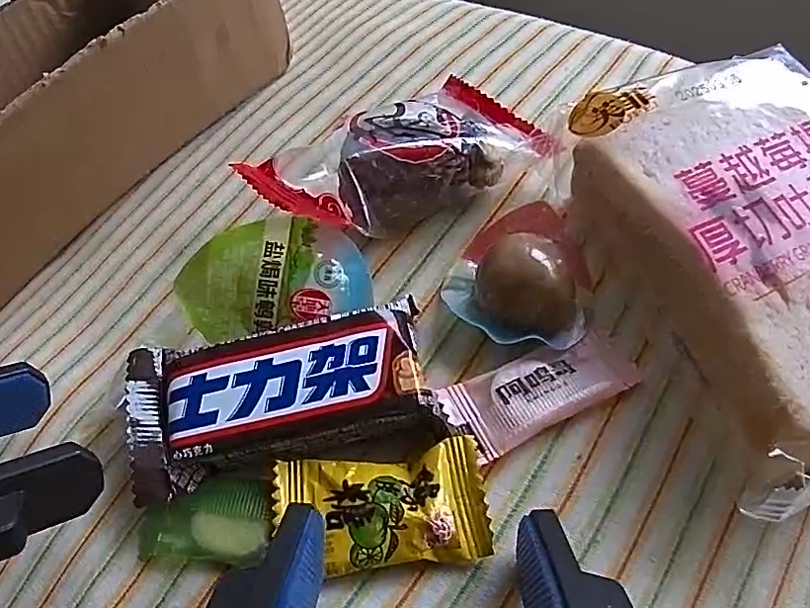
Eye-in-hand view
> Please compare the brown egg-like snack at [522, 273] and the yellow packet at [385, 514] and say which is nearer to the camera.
the yellow packet
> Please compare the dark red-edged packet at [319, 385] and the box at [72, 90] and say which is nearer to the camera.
the dark red-edged packet
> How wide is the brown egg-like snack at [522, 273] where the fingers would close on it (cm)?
2.5 centimetres
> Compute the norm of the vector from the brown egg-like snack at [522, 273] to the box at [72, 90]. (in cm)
15.3 centimetres
